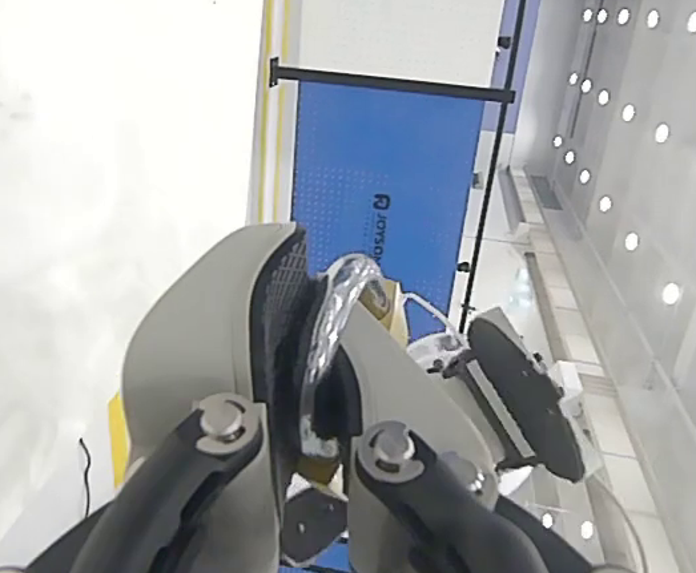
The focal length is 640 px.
Operator: Which is nearer to us in this shot, the spot at (650, 427) or the spot at (3, 111)? Use a full sentence.
Robot: The spot at (650, 427) and the spot at (3, 111) differ in depth, and the closer of them is the spot at (3, 111).
Operator: Could you work out the distance between the spot at (100, 213) and the spot at (3, 111)? In m, please. Use a full sentence.
Robot: The spot at (100, 213) and the spot at (3, 111) sit about 0.12 m from each other.
Operator: How far is the spot at (670, 495) located from the spot at (442, 47)? In m, please. Use a full sentence.
Robot: The 3D distance between the spot at (670, 495) and the spot at (442, 47) comes to 8.35 m.
Operator: the depth at the spot at (442, 47)? In m, please. Use a full sentence.
Robot: Looking through the camera, the spot at (442, 47) is about 3.03 m away.
Operator: Looking at this photo, what's the depth of the spot at (377, 228)? In m, please. Use a full sentence.
Robot: The camera is separated from the spot at (377, 228) by 3.45 m.
Operator: What's the distance to the spot at (100, 213) from the camera position? In m, please. Use a full sentence.
Robot: The distance between the lens and the spot at (100, 213) is 0.41 m.
